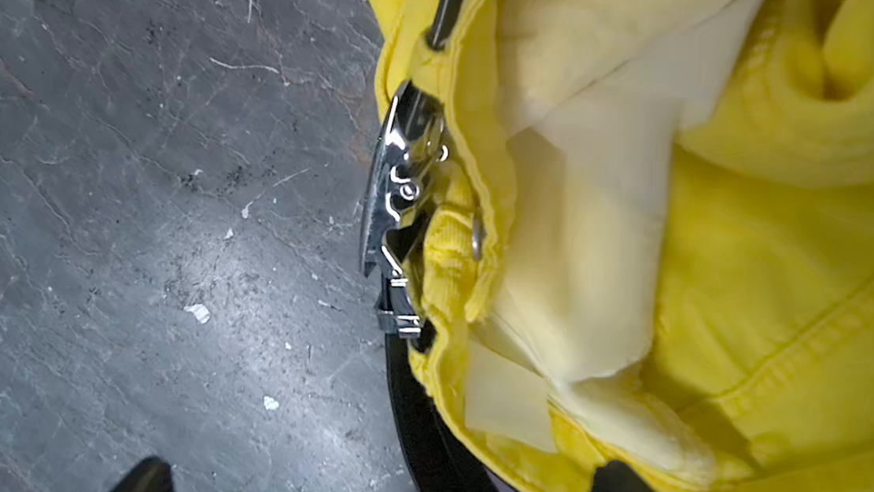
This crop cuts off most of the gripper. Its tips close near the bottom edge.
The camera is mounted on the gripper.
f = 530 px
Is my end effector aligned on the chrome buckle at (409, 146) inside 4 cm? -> yes
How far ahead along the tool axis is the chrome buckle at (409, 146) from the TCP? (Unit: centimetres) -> Approximately 8.4 cm.
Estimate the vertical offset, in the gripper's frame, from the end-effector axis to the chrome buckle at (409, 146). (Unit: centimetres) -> 2.6 cm up.
